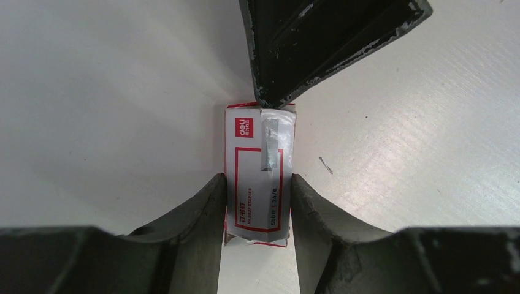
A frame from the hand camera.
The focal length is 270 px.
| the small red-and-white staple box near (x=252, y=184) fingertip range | 1.5cm. |
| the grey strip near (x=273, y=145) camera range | 13.2cm. |
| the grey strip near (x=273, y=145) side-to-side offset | 0.8cm to the right. |
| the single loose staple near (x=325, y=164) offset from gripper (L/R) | 3.8cm to the right. |
